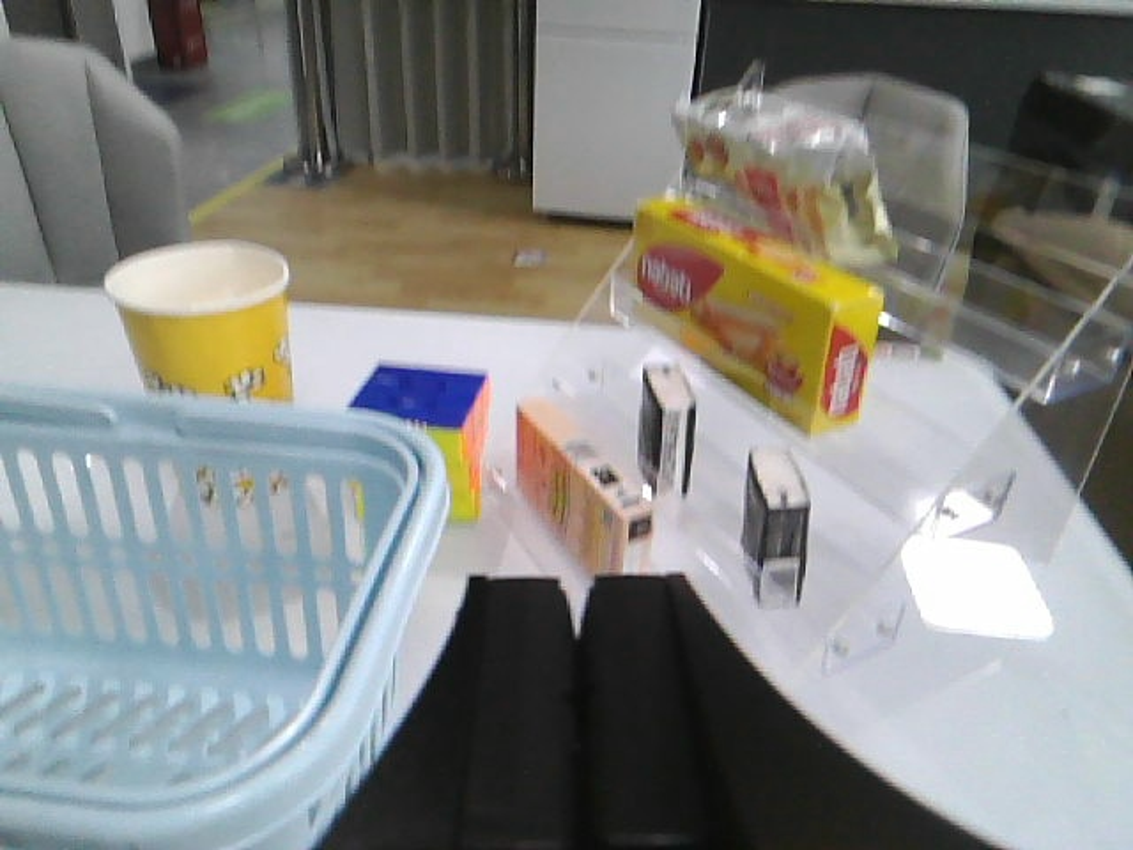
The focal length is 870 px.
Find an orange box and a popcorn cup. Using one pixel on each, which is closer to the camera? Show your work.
Orange box: pixel (781, 319), depth: about 49.4 cm
Popcorn cup: pixel (231, 346), depth: about 58.5 cm
Comparison: 49.4 < 58.5
Answer: orange box
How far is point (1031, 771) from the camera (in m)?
0.490
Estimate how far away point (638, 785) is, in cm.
7.8
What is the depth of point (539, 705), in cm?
8.8
